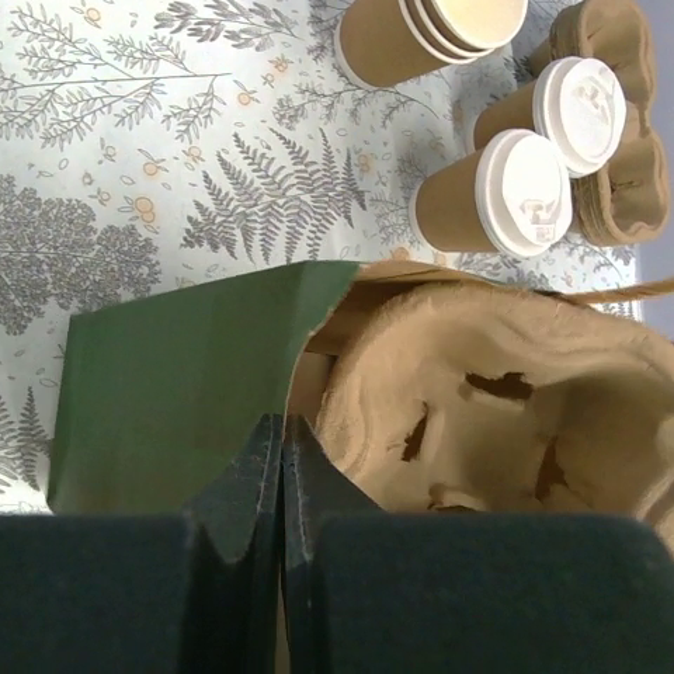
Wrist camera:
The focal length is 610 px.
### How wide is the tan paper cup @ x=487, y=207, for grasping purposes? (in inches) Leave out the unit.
4.2

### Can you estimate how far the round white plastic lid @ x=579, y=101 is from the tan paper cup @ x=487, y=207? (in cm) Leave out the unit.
12.8

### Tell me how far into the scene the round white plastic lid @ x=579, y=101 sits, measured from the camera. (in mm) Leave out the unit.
451

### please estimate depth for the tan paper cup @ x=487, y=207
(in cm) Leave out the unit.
41.0

